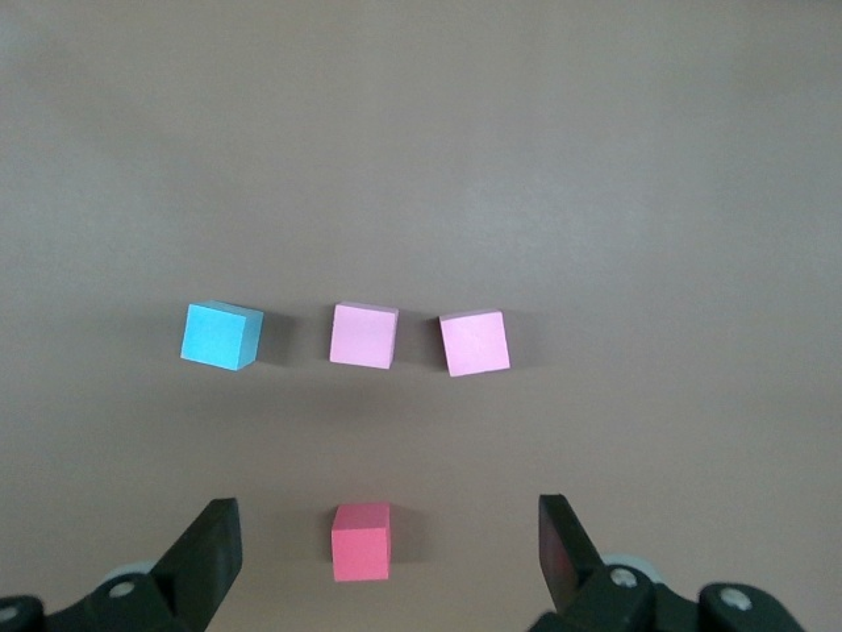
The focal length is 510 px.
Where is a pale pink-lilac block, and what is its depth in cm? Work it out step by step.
Position in the image: (363, 328)
Edges: (333, 331), (393, 339)
Apparent span = √((393 − 333)² + (339 − 331)²) = 61 px
True span ≈ 6.2 cm
Depth = focal length × true span / apparent span = 510 × 6.2 / 61 = 51.8 cm
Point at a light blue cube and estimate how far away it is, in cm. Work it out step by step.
Position in the image: (220, 329)
Edges: (185, 327), (258, 342)
Apparent span = √((258 − 185)² + (342 − 327)²) = 75 px
True span ≈ 7.5 cm
Depth = focal length × true span / apparent span = 510 × 7.5 / 75 = 51.0 cm
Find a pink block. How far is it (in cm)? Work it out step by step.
Position in the image: (361, 533)
Edges: (361, 504), (361, 579)
Apparent span = 579 − 504 = 75 px
True span ≈ 7.9 cm
Depth = focal length × true span / apparent span = 510 × 7.9 / 75 = 53.7 cm
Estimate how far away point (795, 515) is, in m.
0.59
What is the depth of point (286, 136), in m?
0.56
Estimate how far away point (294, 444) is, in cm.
59.6
